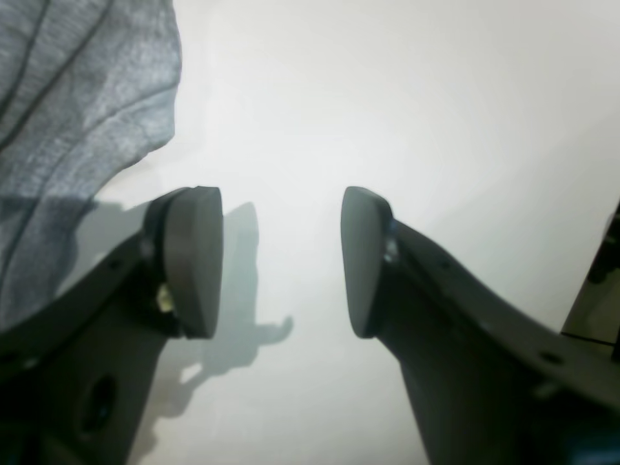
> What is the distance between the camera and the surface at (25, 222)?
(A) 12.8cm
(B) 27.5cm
(A) 12.8cm
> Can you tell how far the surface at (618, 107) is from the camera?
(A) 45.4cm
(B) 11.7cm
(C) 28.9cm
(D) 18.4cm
(C) 28.9cm
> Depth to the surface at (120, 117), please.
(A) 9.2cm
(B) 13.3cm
(B) 13.3cm
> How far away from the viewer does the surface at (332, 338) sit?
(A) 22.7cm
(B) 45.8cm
(A) 22.7cm
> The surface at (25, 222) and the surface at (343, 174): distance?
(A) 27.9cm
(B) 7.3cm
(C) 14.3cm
(C) 14.3cm
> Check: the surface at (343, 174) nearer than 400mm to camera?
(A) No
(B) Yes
(B) Yes
